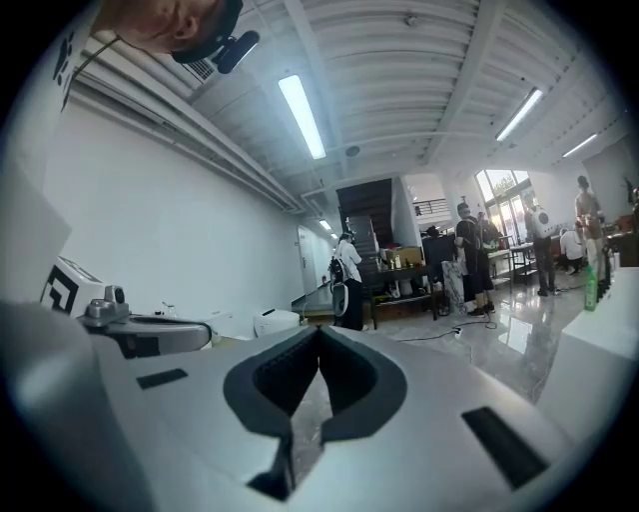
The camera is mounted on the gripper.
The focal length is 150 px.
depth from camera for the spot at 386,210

3.45 m

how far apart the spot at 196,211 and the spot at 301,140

1.58 m

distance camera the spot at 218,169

1.71 m

